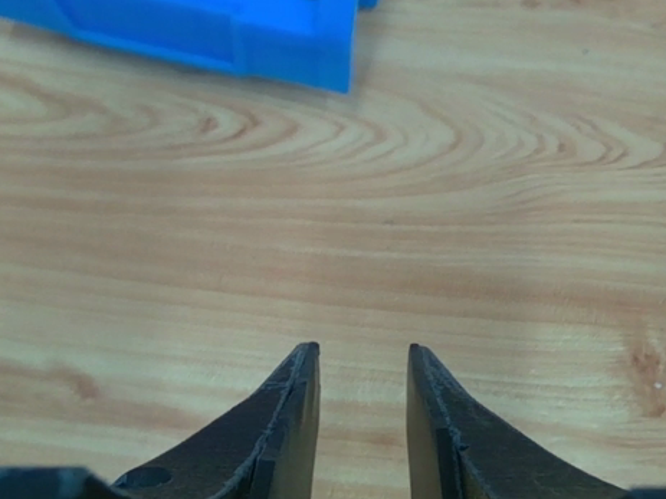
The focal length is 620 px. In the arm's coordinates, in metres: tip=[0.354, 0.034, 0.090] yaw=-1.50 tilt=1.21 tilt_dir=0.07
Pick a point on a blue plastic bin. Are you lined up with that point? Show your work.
Blue plastic bin: at (222, 25)
Going straight down, the gripper lands at: (357, 410)
Error right in the picture ≈ -0.051 m
Error up in the picture ≈ 0.129 m
Picture right, in the arm's axes = (cos(yaw), sin(yaw)) = (cos(-1.50), sin(-1.50)) = (0.071, -0.997)
Picture up, in the arm's axes = (-sin(yaw), cos(yaw)) = (0.997, 0.071)
Move = error right × picture right + error up × picture up = -0.051 × (0.071, -0.997) + 0.129 × (0.997, 0.071) = (0.125, 0.060) m
Target = tip + move = (0.354, 0.034) + (0.125, 0.060) = (0.479, 0.094) m
Length of the move = √(0.125² + 0.060²) = 0.139 m
Lined up (within 0.02 m)? 0.139 ≥ 0.02, so no
